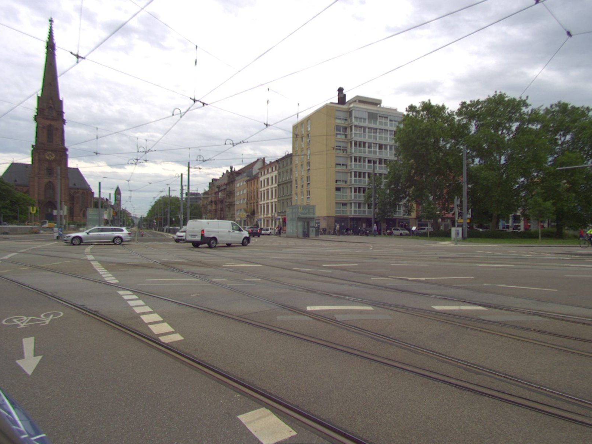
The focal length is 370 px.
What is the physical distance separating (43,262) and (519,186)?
5250cm

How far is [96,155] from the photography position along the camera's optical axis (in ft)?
70.3

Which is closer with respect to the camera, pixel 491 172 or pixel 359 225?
pixel 491 172

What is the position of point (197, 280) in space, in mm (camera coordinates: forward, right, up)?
(9949, -2648, -1524)

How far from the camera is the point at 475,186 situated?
50.5 metres

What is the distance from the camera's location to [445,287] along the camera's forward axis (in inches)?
353

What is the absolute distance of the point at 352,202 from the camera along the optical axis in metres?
65.5

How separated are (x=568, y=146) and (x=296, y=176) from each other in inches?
1805

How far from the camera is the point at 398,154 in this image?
2371 inches

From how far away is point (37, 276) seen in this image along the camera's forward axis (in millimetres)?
10578

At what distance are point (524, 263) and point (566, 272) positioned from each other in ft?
10.7

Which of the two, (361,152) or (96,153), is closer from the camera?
(96,153)

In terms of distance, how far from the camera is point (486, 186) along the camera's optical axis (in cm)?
4916

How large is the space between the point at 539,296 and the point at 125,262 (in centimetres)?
1422

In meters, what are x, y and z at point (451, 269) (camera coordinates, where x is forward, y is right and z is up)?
(12.48, 5.28, -1.56)

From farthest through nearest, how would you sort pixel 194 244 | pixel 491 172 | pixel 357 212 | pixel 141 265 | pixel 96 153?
pixel 357 212 > pixel 491 172 > pixel 194 244 > pixel 96 153 > pixel 141 265

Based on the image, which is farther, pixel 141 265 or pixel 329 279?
pixel 141 265

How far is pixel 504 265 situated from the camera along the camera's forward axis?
1451cm

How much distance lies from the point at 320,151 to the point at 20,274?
2316 inches

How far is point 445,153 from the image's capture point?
49.7 meters

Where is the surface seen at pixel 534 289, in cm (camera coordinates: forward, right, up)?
(832, 542, -149)

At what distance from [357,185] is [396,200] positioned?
9802mm

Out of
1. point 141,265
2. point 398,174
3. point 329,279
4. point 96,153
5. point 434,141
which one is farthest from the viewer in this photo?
point 398,174
